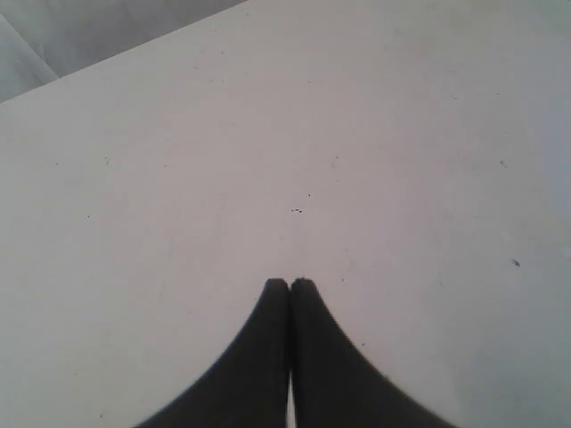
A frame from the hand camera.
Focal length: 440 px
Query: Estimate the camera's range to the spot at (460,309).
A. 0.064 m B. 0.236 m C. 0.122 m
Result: B
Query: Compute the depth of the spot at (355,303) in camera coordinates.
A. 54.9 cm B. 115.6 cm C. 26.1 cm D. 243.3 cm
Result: C
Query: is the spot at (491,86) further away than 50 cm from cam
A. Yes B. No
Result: B
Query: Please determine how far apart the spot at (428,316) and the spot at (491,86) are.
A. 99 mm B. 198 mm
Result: B
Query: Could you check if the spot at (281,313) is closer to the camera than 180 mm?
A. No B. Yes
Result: B
